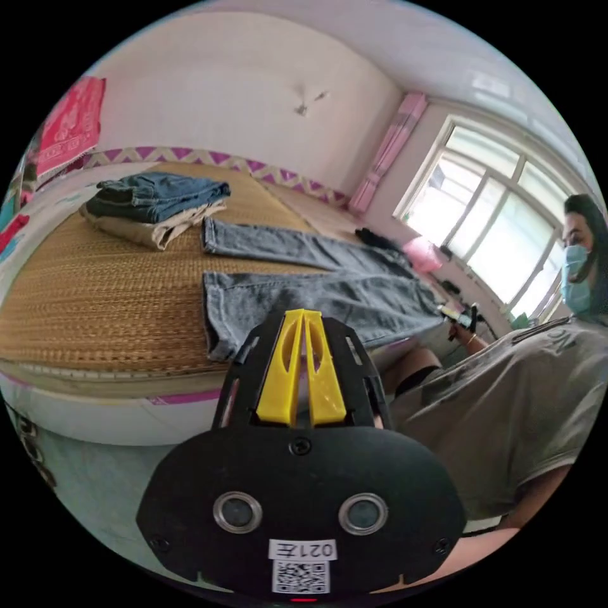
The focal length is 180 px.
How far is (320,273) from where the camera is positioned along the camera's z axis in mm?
665

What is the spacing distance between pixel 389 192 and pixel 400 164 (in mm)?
623

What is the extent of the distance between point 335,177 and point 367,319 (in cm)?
358.3

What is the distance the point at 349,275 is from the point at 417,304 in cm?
57.2

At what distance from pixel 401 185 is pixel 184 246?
363.2 cm

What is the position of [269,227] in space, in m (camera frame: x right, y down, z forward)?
(-0.168, -0.380, 0.777)

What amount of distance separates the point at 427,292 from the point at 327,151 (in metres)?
3.052

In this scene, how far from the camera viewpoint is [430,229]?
2451mm

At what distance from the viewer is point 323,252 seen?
0.829 meters

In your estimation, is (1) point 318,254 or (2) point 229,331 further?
(1) point 318,254

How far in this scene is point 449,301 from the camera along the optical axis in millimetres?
1690

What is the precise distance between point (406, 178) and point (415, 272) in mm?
2129

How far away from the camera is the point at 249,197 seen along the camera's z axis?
44.38 inches

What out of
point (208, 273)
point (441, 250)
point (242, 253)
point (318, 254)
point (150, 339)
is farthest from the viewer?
point (441, 250)

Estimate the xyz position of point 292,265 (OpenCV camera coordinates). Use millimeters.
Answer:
(-47, -154, 623)

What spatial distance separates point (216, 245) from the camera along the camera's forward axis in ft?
1.574

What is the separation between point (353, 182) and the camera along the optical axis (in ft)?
10.327

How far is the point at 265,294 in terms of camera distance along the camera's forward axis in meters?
0.435

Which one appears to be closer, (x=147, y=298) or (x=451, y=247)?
(x=147, y=298)

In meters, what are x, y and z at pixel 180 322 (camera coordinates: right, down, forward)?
(-0.239, 0.025, 0.293)

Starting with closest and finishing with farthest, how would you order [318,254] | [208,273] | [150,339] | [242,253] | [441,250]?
1. [150,339]
2. [208,273]
3. [242,253]
4. [318,254]
5. [441,250]

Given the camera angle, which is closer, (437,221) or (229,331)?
(229,331)

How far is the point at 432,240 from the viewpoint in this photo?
2.450m
